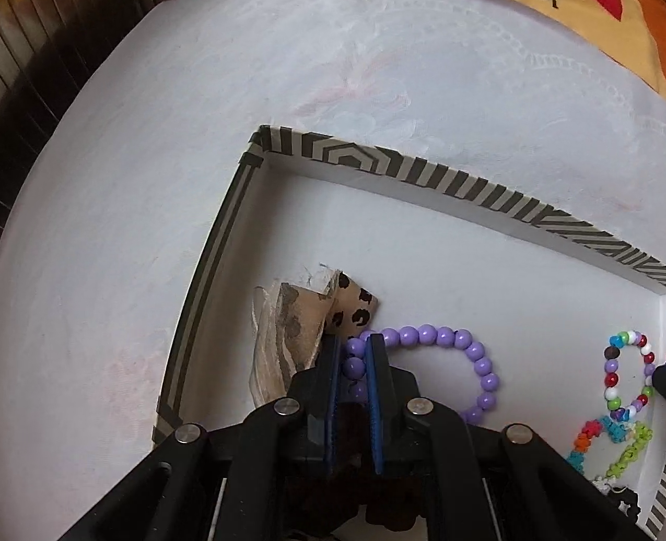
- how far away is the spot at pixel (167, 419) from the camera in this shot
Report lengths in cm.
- Depth: 10.1 centimetres.
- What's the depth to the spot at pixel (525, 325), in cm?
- Approximately 14.9 centimetres.
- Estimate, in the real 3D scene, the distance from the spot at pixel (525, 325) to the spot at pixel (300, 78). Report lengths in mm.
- Around 193 millimetres.
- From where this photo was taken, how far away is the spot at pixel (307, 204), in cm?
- About 15.8 centimetres from the camera.
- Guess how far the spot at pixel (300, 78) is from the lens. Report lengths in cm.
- That's 16.8 centimetres.
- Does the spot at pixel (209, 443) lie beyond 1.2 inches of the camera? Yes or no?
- yes
